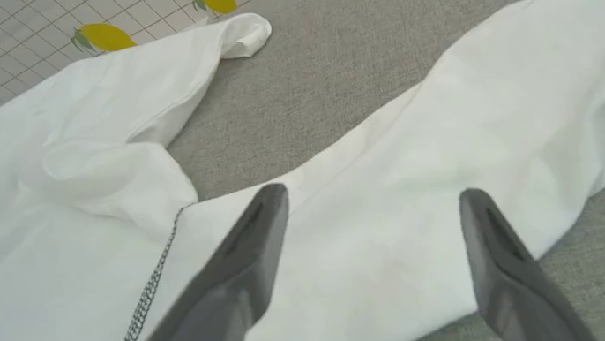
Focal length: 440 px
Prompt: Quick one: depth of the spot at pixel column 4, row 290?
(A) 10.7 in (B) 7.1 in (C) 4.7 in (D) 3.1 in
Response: (A) 10.7 in

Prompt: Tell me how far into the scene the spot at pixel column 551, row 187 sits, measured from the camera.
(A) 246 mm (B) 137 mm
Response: (B) 137 mm

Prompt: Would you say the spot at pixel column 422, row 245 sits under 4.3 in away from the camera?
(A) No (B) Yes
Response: (A) No

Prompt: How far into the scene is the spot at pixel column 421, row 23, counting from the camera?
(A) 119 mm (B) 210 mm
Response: (B) 210 mm

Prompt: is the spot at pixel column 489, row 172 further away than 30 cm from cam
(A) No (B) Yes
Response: (A) No

